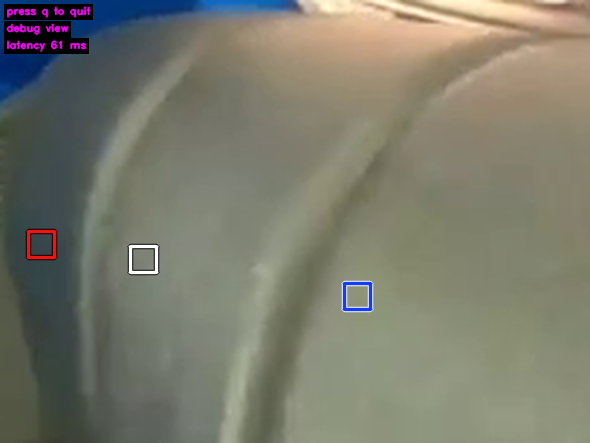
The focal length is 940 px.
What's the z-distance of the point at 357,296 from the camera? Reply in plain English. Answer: The point at 357,296 is at a depth of 6.8 cm.
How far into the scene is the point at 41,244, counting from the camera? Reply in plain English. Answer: The point at 41,244 appears at a camera distance of 9.6 cm.
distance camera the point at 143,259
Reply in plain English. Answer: In this image, the depth of the point at 143,259 is roughly 8.1 cm.
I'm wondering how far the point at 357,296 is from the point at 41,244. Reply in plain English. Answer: The point at 357,296 lies at a distance from the point at 41,244 of about 4.1 cm.
